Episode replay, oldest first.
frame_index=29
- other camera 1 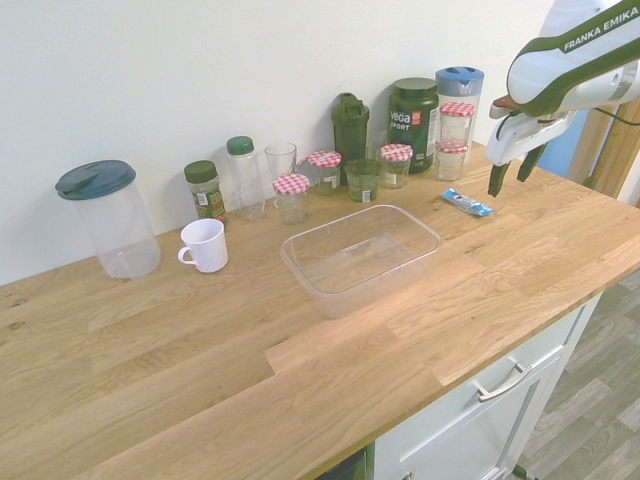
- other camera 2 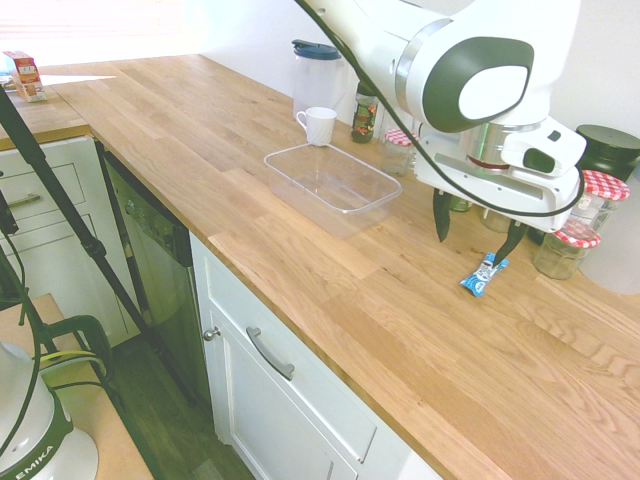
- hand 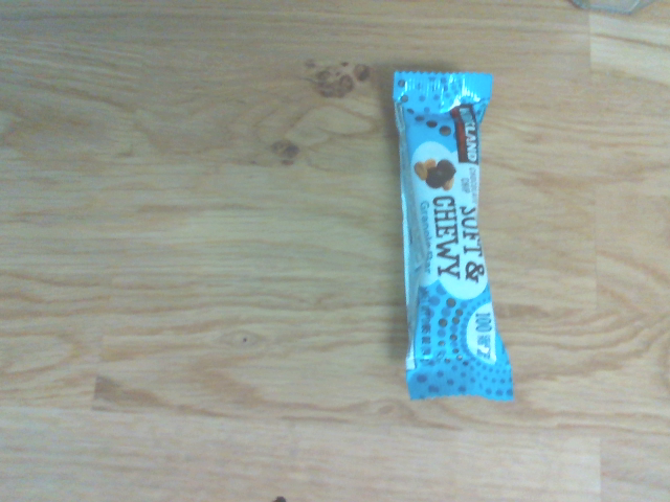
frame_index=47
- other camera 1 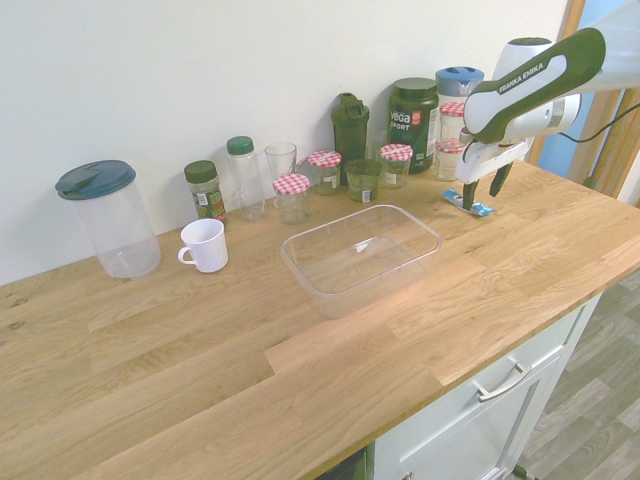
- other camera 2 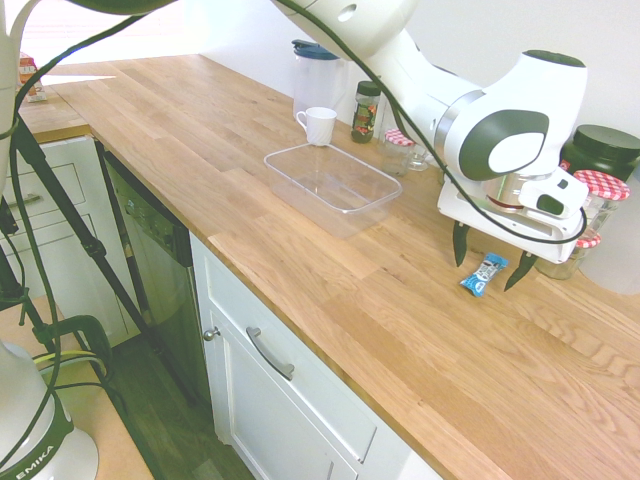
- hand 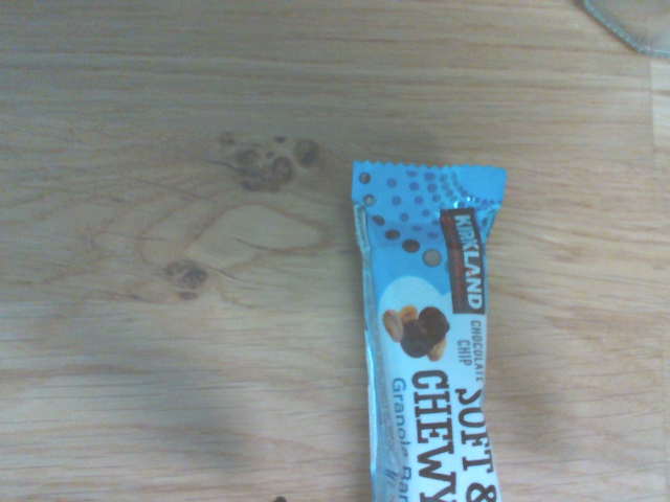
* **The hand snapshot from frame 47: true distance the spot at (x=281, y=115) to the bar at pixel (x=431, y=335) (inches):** 3
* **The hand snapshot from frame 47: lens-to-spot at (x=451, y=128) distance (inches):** 7
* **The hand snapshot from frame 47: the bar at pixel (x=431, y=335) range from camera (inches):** 6
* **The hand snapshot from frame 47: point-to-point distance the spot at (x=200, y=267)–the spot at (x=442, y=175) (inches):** 3
